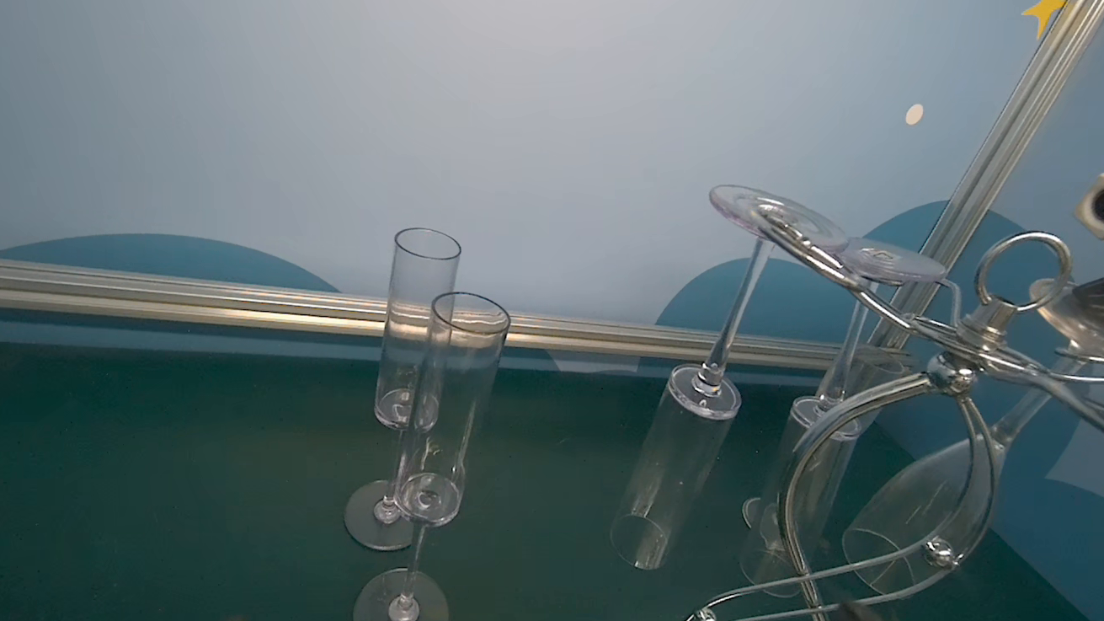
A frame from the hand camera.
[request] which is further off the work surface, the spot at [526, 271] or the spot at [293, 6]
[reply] The spot at [293, 6]
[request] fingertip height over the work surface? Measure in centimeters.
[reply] 30.9 centimeters
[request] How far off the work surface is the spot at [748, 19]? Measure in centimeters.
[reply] 42.5 centimeters
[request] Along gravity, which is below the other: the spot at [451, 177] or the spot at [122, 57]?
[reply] The spot at [451, 177]
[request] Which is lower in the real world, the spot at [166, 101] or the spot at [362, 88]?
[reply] The spot at [166, 101]
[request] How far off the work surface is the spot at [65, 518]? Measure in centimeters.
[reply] 0.0 centimeters
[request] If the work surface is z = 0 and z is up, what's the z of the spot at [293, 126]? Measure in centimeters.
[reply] 23.2 centimeters
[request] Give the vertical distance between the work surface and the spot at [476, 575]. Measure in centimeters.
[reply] 0.0 centimeters
